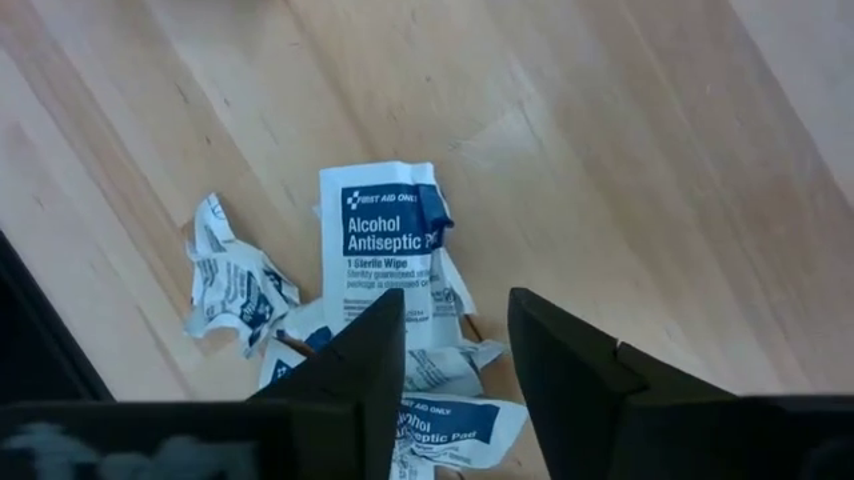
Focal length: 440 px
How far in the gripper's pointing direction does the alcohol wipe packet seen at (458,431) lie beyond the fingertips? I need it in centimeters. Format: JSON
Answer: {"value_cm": 0.7}
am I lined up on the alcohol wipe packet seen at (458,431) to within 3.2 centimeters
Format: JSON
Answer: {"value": false}
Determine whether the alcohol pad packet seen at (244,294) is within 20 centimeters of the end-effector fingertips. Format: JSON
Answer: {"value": true}
